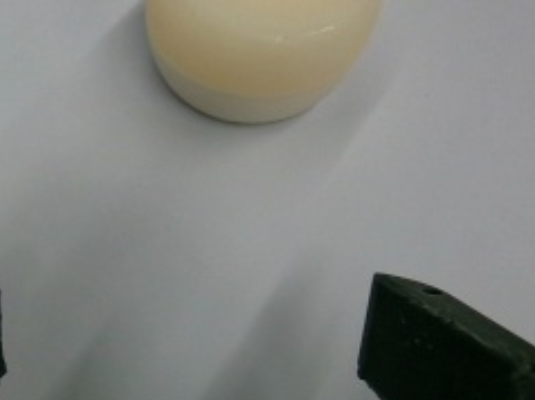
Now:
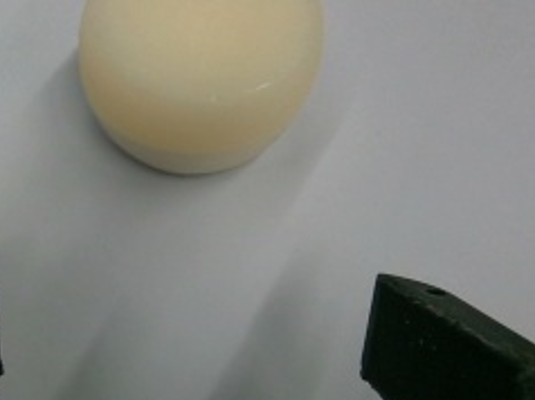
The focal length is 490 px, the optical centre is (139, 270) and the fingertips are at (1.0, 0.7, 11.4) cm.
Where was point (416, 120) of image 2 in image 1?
[462, 87]
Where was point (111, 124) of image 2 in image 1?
[170, 64]
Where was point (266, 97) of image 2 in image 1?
[328, 41]
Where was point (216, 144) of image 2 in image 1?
[273, 88]
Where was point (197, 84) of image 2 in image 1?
[262, 23]
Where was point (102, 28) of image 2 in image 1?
out of view
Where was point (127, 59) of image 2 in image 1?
out of view
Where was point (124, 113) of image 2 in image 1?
[186, 50]
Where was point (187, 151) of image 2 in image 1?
[243, 94]
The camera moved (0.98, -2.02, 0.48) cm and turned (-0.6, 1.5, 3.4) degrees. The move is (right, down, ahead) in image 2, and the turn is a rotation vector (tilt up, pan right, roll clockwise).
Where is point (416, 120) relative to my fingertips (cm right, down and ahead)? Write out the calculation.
Same point in image 1: (462, 87)
Lens distortion: small
With the camera's turn undone = (462, 87) rotated by (0.6, -1.5, -3.4) degrees = (434, 66)
Shift in y = 66 − 120 = -54 px
Pixels from centre = 66 − 270 = -204 px
Depth = (focal length × move down − pixels from centre × move ahead) / shift = (490 × (-2.02) − (-204) × 0.48) / (-54) = (-989.8 − (-97.92)) / (-54) = -891.88 / (-54) = 16.5 cm
Right of the camera = (x − centre x) × depth / focal length = (416 − 139) × 16.5 / 490 = 9.3 cm
Down from the camera = (y − centre y) × depth / focal length = (120 − 270) × 16.5 / 490 = -5.1 cm
Offset = (right, down, depth) − fingertips = (9.3, -5.1, 16.5) − (1.0, 0.7, 11.4) = (8.3, -5.8, 5.1) cm
Between the fingers? no
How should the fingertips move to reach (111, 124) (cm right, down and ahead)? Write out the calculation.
Same point in image 1: (170, 64)
Lens distortion: small
With the camera's turn undone = (170, 64) rotated by (0.6, -1.5, -3.4) degrees = (145, 57)
Shift in y = 57 − 124 = -67 px
Pixels from centre = 57 − 270 = -213 px
Depth = (focal length × move down − pixels from centre × move ahead) / shift = (490 × (-2.02) − (-213) × 0.48) / (-67) = (-989.8 − (-102.24)) / (-67) = -887.56 / (-67) = 13.2 cm
Right of the camera = (x − centre x) × depth / focal length = (111 − 139) × 13.2 / 490 = -0.8 cm
Down from the camera = (y − centre y) × depth / focal length = (124 − 270) × 13.2 / 490 = -3.9 cm
Offset = (right, down, depth) − fingertips = (-0.8, -3.9, 13.2) − (1.0, 0.7, 11.4) = (-1.8, -4.6, 1.8) cm
Between the fingers? no
